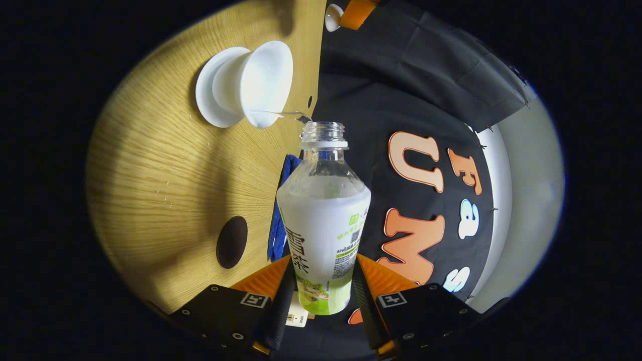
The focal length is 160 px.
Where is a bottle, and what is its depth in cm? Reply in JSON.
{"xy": [322, 194], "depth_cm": 8.0}
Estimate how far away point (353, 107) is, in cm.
67.2
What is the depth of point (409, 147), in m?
0.644
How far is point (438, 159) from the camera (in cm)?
64.8
